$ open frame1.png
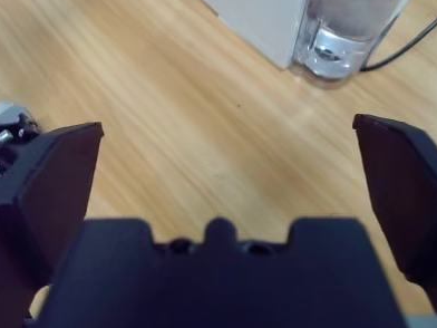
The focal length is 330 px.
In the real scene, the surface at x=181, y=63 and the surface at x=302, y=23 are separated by 16.1 centimeters, point to point.
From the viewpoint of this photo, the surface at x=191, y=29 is 43.6 centimeters away.
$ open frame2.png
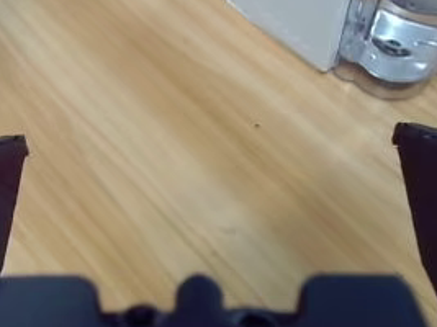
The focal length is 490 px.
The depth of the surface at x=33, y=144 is 39.8 centimeters.
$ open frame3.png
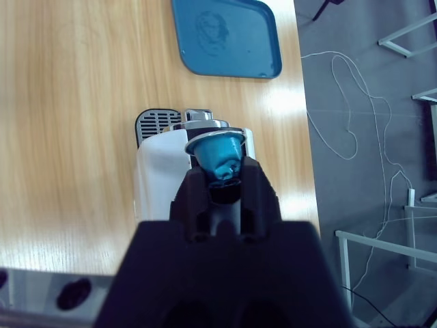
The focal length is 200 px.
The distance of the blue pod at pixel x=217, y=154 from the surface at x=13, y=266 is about 33.3 centimeters.
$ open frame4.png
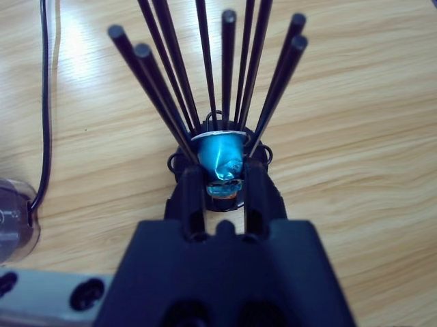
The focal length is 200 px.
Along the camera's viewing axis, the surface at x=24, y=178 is 23.7 centimeters out.
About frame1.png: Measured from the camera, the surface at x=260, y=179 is 36.5 centimeters away.
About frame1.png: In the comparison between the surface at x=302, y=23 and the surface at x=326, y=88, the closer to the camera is the surface at x=302, y=23.
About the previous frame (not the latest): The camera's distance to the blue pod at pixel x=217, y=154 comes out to 10.8 centimeters.
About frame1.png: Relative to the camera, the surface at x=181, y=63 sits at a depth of 41.9 centimeters.
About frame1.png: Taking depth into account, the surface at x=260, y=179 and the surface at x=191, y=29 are 22.6 centimeters apart.
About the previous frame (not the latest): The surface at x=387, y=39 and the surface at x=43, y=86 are 291.1 centimeters apart.
